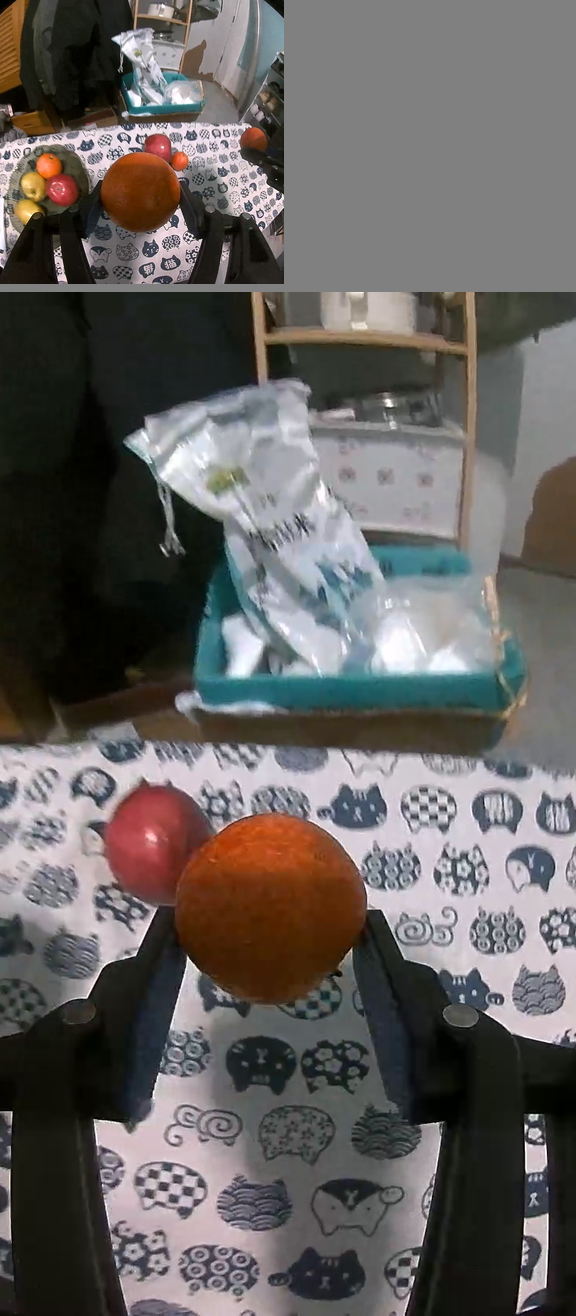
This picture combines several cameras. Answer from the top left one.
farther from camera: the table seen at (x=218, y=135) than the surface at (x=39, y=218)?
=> yes
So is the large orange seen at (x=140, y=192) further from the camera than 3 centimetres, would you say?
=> yes
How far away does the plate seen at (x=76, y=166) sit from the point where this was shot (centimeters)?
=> 27.7 centimetres
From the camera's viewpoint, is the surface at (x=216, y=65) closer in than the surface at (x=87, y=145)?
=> no
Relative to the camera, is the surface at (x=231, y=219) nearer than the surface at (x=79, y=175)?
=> yes
